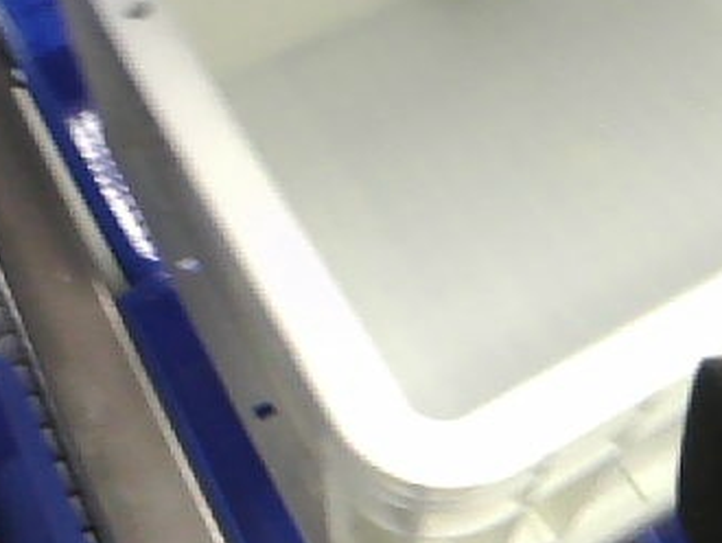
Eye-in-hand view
Operator: Answer this for the image: the point at x=475, y=220 closer to the camera than the point at x=136, y=467?
Robot: no
Operator: How far does the steel side rail near x=36, y=257 sit from the point at x=136, y=467?
Robot: Approximately 10.5 cm.
Operator: Say which is more distant from the camera: the point at x=71, y=382 or the point at x=340, y=71.
Robot: My answer is the point at x=340, y=71.
